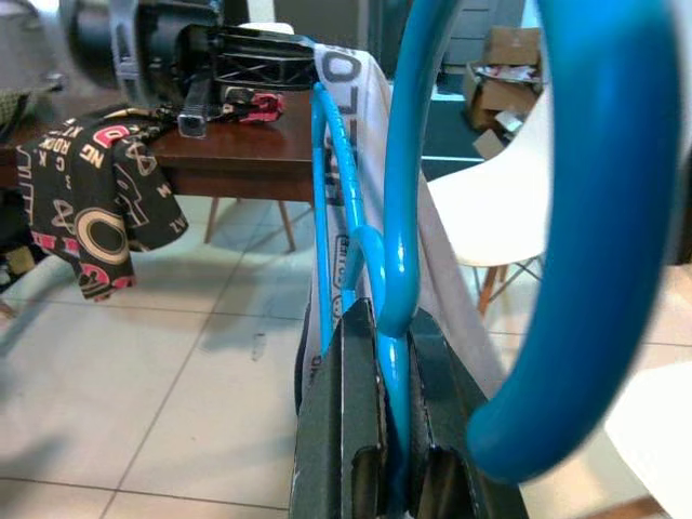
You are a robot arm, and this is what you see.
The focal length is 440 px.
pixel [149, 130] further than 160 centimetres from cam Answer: No.
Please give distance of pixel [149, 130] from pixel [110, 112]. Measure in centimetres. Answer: 7.8 centimetres.
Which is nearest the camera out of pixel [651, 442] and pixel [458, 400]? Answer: Pixel [458, 400].
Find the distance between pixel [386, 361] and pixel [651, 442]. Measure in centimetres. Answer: 61.3 centimetres.
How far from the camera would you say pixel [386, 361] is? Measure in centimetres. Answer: 7.7 centimetres.
